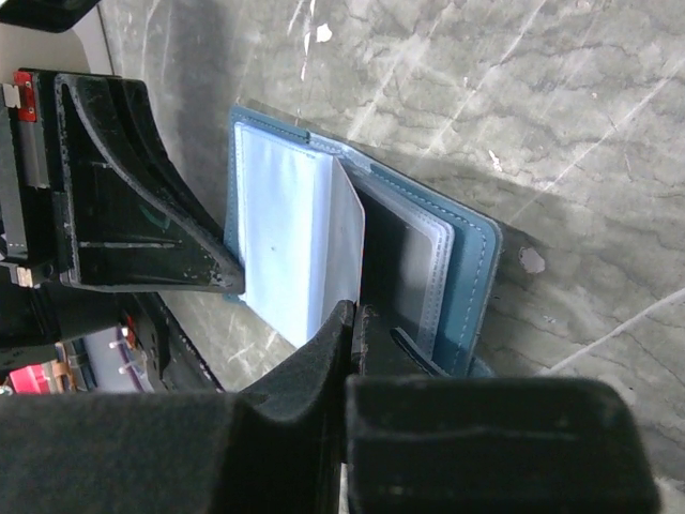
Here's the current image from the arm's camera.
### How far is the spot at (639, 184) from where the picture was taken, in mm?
Approximately 101 mm.

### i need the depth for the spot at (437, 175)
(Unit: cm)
Approximately 14.6 cm.

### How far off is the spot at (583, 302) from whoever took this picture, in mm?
Approximately 118 mm.

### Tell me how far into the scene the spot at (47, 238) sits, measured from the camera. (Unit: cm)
Approximately 23.2 cm.

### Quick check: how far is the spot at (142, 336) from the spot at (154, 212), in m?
Approximately 0.245 m.

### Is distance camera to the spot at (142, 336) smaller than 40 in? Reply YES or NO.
YES.

